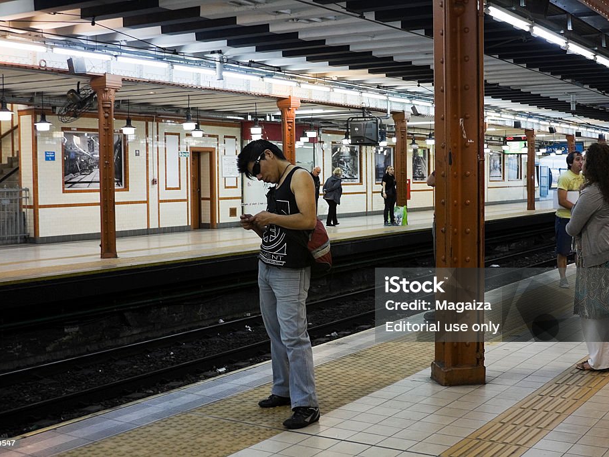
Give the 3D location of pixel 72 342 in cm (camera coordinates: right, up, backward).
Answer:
(-329, -161, -1034)

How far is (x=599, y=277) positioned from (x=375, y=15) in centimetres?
632

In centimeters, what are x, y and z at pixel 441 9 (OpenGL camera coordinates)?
(93, 148, -492)

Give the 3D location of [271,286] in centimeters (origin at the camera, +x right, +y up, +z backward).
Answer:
(-20, -34, -434)

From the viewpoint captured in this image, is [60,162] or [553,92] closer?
[60,162]

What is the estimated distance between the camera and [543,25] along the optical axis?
10.6 m

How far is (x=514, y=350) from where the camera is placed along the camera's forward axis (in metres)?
6.03

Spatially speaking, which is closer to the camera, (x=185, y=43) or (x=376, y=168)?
(x=185, y=43)

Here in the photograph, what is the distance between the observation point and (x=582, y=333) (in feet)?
21.9

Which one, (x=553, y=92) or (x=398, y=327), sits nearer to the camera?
(x=398, y=327)

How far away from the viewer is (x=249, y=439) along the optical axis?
156 inches

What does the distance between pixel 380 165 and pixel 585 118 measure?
8.55 m

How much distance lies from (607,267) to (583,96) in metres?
17.5

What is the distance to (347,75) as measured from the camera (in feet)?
54.8

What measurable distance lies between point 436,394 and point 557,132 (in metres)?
27.0

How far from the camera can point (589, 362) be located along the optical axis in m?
5.23

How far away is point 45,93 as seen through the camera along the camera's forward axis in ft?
52.1

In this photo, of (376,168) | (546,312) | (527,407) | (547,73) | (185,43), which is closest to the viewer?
(527,407)

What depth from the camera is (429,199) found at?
31879mm

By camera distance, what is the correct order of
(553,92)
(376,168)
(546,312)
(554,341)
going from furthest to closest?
(376,168) → (553,92) → (546,312) → (554,341)

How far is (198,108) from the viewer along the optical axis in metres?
19.5

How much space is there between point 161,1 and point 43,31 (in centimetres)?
249

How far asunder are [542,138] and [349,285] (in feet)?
87.4
